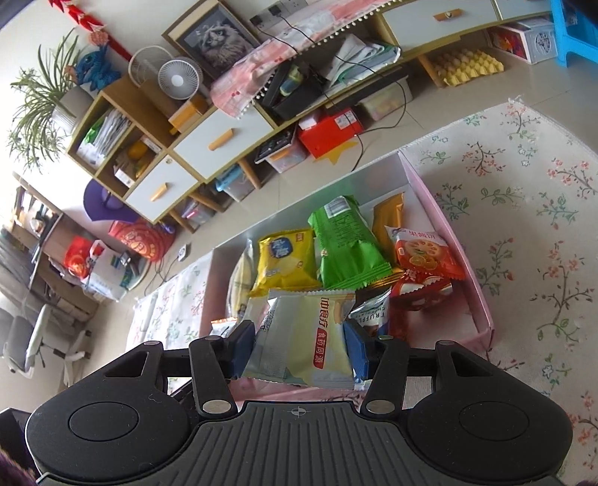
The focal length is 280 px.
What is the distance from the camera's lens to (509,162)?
0.213 m

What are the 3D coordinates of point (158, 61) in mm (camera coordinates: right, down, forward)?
(-585, -818, 830)

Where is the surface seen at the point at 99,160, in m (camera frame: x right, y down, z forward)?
(-0.886, -0.436, 0.949)

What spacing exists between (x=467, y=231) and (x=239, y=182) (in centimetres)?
107.3

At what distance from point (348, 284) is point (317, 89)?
0.858m

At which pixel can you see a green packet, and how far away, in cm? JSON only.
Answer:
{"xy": [346, 247], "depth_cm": 20.8}

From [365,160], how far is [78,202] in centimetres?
171.6

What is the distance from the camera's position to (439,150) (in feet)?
0.906

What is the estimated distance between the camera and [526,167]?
0.649ft

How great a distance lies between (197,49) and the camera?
0.849 meters

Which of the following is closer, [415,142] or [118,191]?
[415,142]

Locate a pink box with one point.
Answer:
(471, 296)

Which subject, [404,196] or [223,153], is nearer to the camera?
[404,196]

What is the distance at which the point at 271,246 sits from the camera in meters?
0.268

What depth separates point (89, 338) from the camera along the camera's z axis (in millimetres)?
1745

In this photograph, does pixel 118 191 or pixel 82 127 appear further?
pixel 118 191

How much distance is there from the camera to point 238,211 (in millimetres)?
1180

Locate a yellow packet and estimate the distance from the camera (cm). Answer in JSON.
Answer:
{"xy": [282, 258], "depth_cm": 24.9}

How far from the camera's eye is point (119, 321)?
4.844 ft

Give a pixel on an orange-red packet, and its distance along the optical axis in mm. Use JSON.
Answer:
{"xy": [424, 254], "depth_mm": 181}

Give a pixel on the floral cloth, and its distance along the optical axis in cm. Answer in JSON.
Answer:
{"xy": [531, 209], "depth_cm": 18.0}

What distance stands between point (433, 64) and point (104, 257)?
6.747 feet
